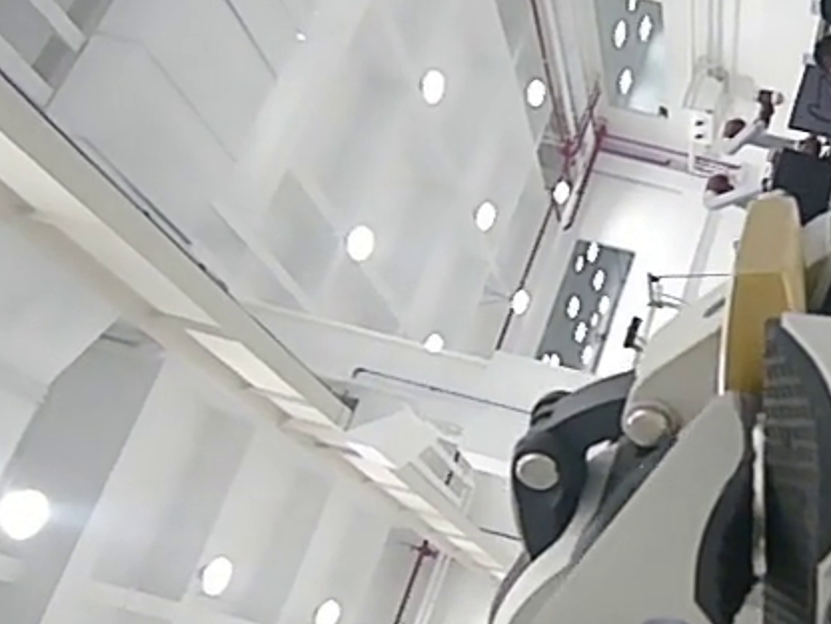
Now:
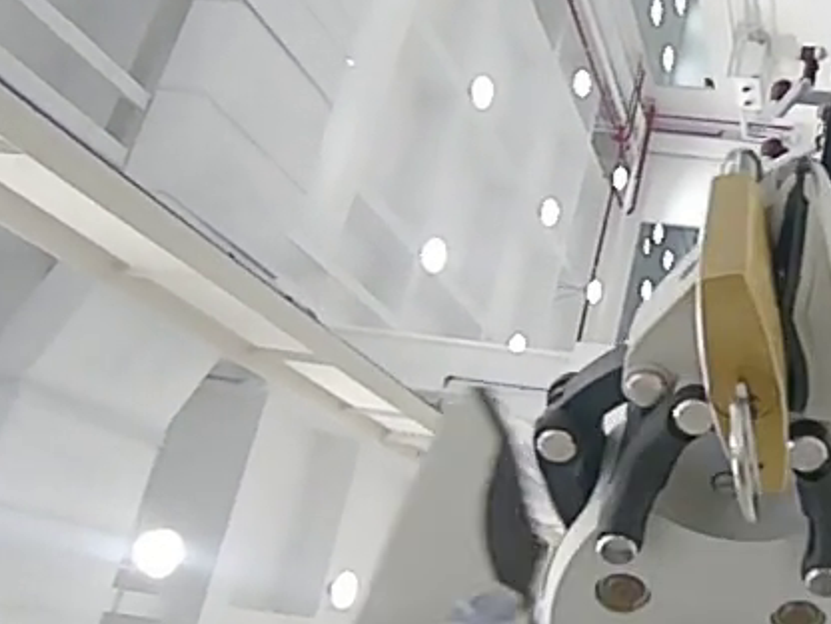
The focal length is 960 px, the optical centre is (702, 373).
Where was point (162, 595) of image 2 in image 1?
[20, 558]
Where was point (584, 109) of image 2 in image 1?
[534, 118]
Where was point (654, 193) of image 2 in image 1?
[593, 211]
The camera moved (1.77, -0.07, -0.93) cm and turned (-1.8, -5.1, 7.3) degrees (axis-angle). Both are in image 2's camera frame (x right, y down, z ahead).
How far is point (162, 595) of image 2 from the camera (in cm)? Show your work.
In image 1: (20, 558)
Lens distortion: too large to triangulate
Estimated depth: about 401.6 cm
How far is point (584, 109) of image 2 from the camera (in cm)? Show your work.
In image 1: (534, 118)
Lens distortion: small
Corrected for the turn = (534, 118) rotated by (1.8, 5.1, -7.3) degrees = (587, 107)
Disparity in x = 587 - 584 = 3 px, too small to triangulate
Estimated depth: about 767.9 cm
